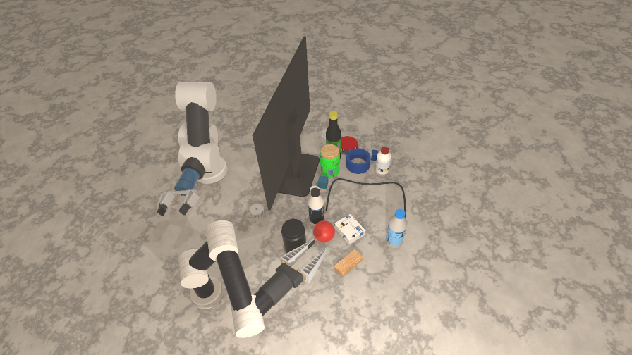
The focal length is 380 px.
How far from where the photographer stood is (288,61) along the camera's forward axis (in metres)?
2.071

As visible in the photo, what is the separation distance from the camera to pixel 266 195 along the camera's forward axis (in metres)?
1.204

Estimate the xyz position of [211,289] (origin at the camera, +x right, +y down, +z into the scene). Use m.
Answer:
(-0.314, 0.335, 1.137)

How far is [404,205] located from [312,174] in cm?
37.5

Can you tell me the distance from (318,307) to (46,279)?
0.898m

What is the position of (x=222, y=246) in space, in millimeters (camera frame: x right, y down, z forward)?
(-237, 176, 962)

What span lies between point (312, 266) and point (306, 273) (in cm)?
4.5

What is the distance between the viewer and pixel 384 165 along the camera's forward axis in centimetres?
146.2

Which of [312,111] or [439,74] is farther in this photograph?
[439,74]

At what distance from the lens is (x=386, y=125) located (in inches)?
66.73

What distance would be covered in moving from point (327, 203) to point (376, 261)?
28.5 cm

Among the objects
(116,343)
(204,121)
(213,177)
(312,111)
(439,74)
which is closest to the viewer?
(116,343)

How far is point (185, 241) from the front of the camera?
1323 mm

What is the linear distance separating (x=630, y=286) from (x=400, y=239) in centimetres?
70.2

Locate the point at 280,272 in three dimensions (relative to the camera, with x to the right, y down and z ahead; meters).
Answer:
(-0.099, 0.265, 1.052)

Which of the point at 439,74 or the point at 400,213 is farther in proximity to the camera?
the point at 439,74

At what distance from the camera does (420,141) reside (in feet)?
5.308

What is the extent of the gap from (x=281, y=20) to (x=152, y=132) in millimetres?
1167

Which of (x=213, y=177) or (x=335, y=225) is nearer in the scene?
(x=335, y=225)

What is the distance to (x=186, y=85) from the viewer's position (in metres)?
1.321

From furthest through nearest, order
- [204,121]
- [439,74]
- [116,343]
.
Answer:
[439,74]
[204,121]
[116,343]

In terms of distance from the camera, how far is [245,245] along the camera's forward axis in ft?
4.275

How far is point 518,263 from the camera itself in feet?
4.016
